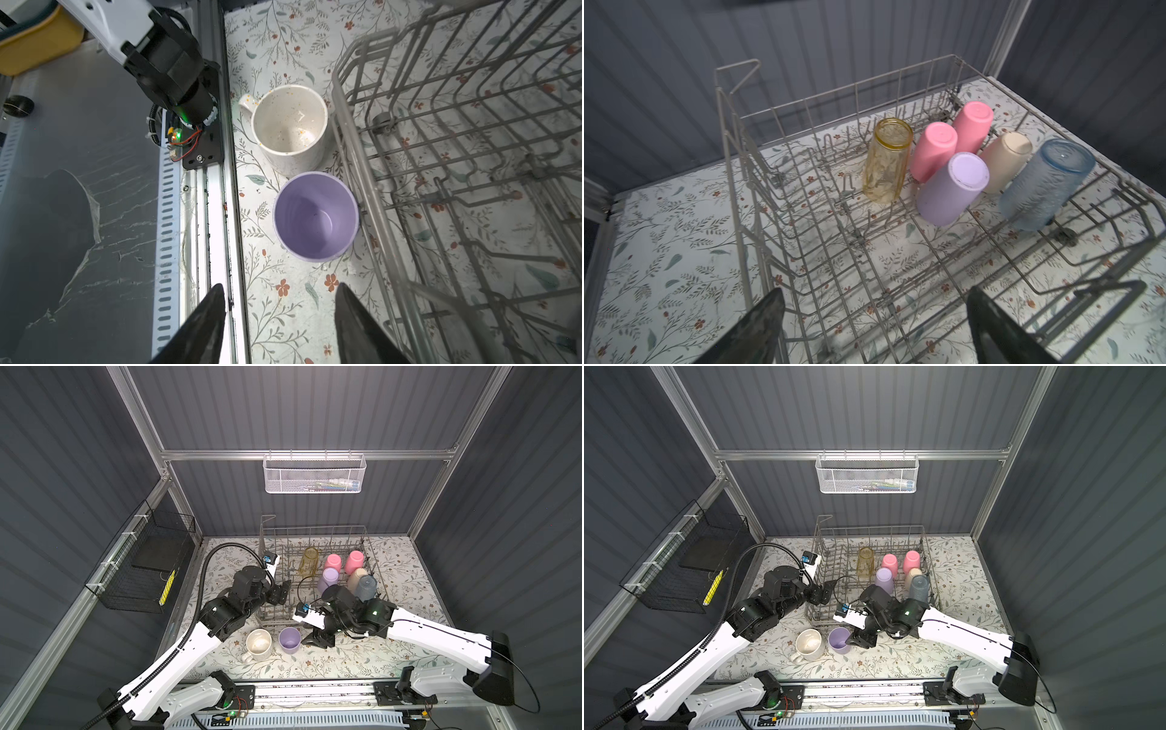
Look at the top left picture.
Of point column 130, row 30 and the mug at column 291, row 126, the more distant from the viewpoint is the mug at column 291, row 126.
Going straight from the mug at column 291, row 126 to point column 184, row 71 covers 0.161 m.
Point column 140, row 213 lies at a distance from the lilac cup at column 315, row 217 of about 0.282 m.
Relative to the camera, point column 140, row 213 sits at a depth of 0.334 m.
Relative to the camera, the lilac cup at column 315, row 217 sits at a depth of 0.286 m.
